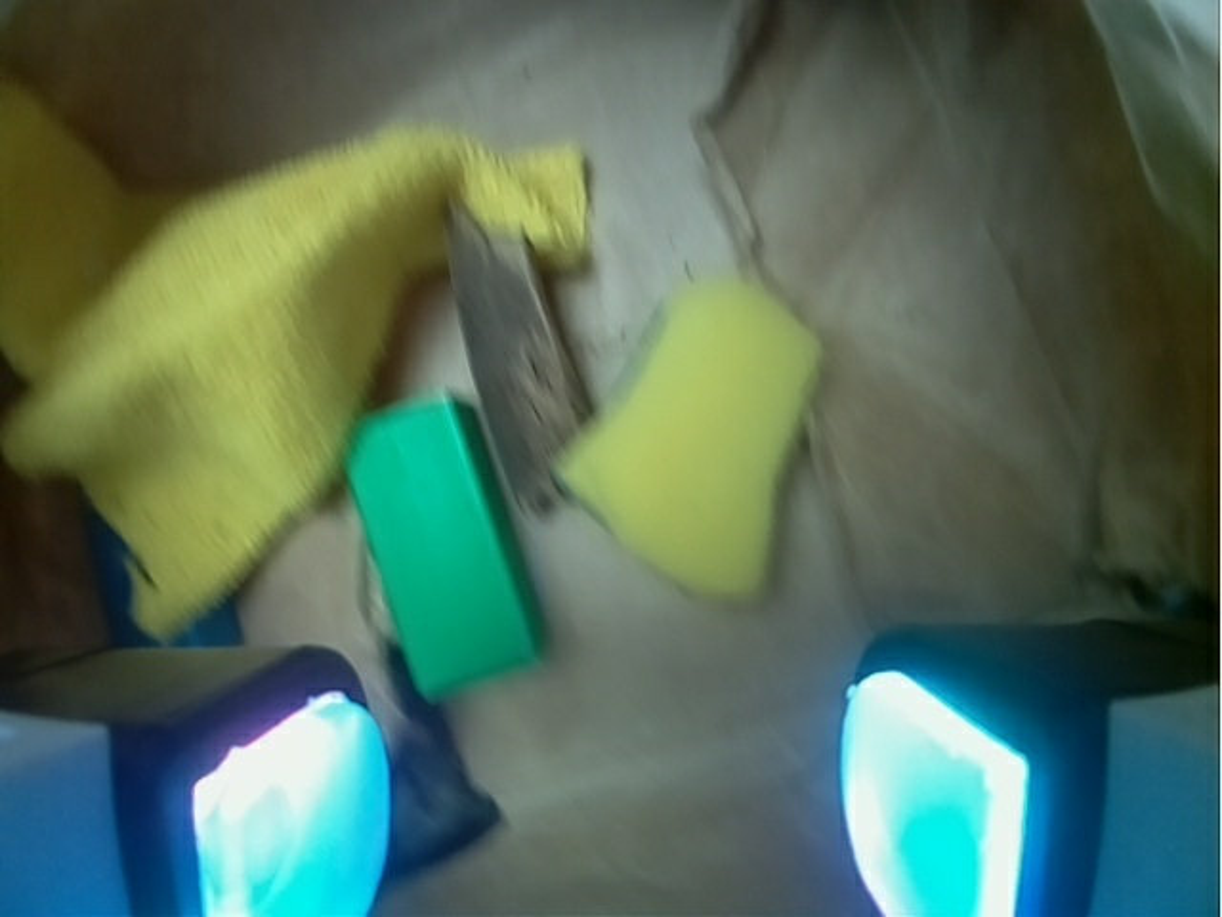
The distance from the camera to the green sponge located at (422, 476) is 0.138 m.
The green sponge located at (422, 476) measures 0.030 m across.
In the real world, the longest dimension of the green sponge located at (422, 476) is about 0.062 m.
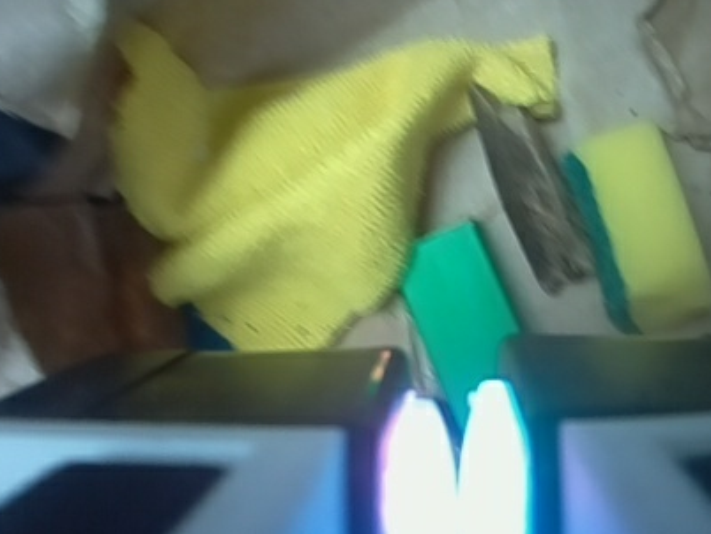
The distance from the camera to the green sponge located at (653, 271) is 0.156 m.
